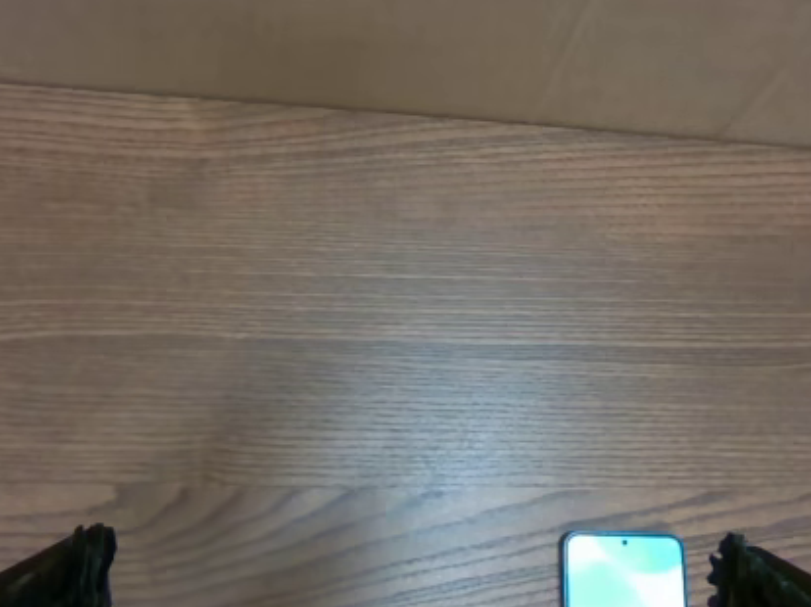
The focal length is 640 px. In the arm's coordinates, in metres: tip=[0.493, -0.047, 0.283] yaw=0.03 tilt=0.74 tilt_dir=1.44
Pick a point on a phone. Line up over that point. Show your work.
Phone: pixel (623, 568)
Going straight down, the gripper lands at: (341, 537)
Offset right in the picture: about 0.168 m
Offset up in the picture: about -0.016 m
Picture right, in the arm's axes = (cos(yaw), sin(yaw)) = (cos(0.03), sin(0.03)) = (1.000, 0.030)
Picture up, in the arm's axes = (-sin(yaw), cos(yaw)) = (-0.030, 1.000)
Move = offset right * picture right + offset up * picture up = 0.168 * (1.000, 0.030) + (-0.016) * (-0.030, 1.000) = (0.168, -0.011) m
Goal = tip + move = (0.493, -0.047) + (0.168, -0.011) = (0.661, -0.058) m
Distance to move = sqrt(0.168^2 + (-0.011)^2) = 0.168 m
Lined up to begin with (within 0.02 m)? 0.168 >= 0.02, so no
